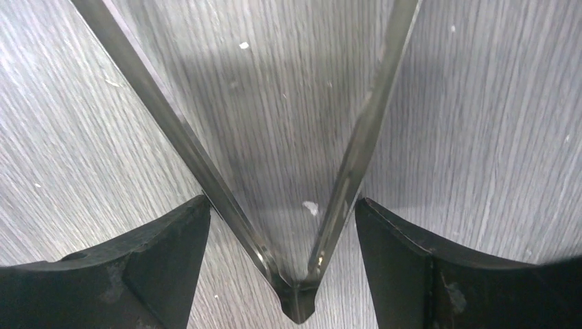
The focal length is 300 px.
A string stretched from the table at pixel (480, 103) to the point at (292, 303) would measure 14.5 centimetres.
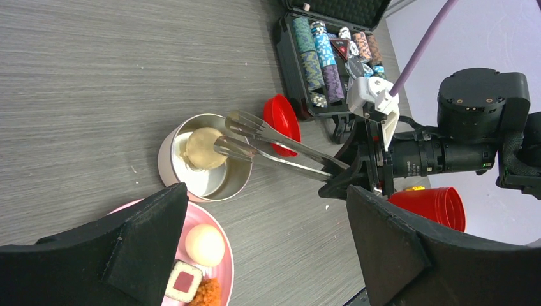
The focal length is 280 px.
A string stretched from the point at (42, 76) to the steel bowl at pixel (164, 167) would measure 16.9 centimetres.
